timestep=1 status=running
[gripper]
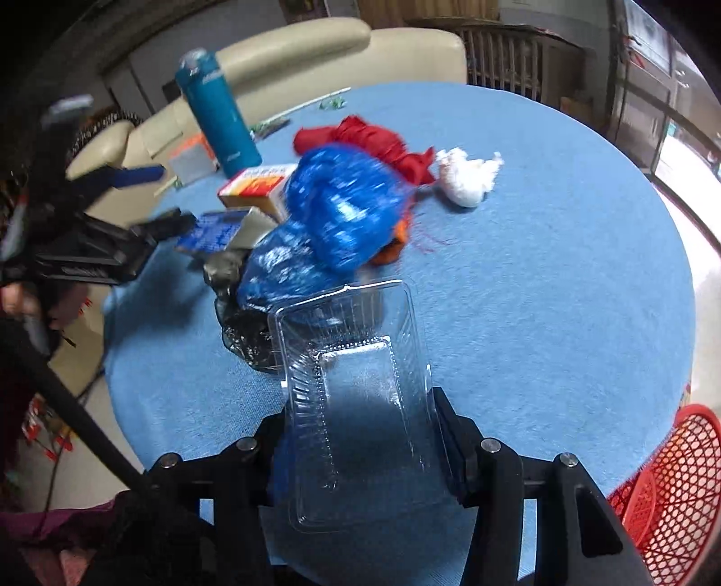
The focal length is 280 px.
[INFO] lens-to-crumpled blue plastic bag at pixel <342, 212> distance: 11.6 centimetres.
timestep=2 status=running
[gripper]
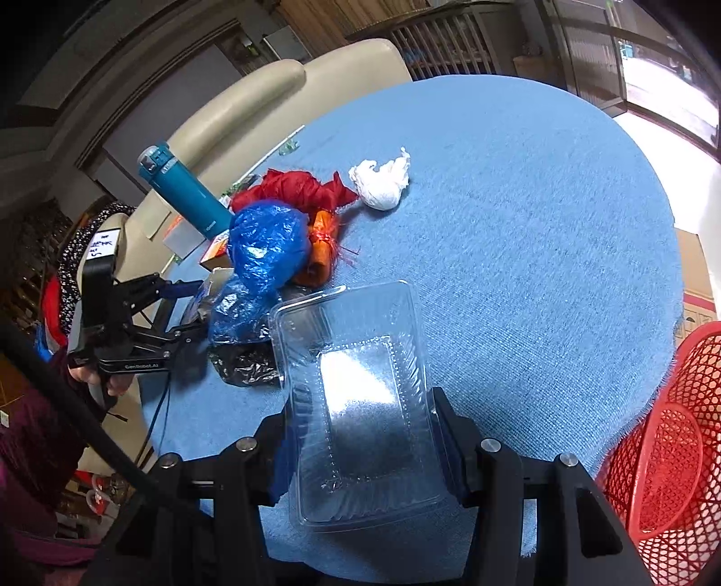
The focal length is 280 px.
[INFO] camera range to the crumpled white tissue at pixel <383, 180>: 21.8 centimetres.
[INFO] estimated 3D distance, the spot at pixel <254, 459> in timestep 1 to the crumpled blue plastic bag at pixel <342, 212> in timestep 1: 10.2 centimetres.
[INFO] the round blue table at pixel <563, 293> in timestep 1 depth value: 14.2 centimetres.
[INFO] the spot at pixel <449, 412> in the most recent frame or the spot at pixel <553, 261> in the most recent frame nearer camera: The spot at pixel <449, 412> in the most recent frame.
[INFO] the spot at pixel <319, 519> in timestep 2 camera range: 9.3 centimetres.
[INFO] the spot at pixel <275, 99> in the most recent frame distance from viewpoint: 58.9 centimetres.
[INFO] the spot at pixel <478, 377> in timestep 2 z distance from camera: 13.2 centimetres.
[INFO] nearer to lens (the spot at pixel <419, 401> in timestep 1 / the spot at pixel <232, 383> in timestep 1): The spot at pixel <419, 401> in timestep 1.
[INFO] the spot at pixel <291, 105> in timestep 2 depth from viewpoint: 62.0 centimetres.
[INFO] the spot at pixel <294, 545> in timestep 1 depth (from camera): 9.8 centimetres.
